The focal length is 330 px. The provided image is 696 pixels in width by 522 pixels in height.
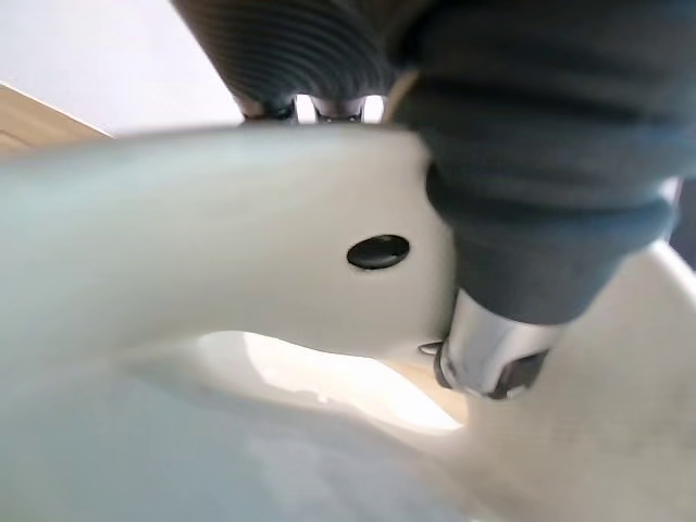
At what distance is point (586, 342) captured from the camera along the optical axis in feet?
0.238

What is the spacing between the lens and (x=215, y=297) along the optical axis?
0.246 ft

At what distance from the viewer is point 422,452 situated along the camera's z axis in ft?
0.374

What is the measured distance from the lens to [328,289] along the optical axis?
0.259 ft

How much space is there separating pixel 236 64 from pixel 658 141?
0.242 ft

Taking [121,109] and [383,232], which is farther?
[121,109]

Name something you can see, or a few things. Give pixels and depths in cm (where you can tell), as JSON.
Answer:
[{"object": "black rivet", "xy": [377, 250]}, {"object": "strap", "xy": [218, 250], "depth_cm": 6.3}]

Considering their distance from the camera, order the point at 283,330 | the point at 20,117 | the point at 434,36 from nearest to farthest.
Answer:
the point at 434,36 < the point at 283,330 < the point at 20,117

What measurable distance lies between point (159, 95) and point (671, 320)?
181 millimetres

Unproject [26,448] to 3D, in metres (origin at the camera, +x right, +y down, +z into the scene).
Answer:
(-0.078, 0.042, 0.075)

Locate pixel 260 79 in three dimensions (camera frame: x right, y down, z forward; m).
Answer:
(-0.021, -0.041, 0.070)

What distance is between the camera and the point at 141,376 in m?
0.090

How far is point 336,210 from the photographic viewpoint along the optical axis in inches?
2.47

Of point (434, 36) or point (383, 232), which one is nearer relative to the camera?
point (434, 36)

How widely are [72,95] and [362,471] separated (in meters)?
0.174

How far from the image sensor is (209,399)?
0.351ft

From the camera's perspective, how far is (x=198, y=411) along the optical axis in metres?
0.104

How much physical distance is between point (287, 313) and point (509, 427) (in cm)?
6.2
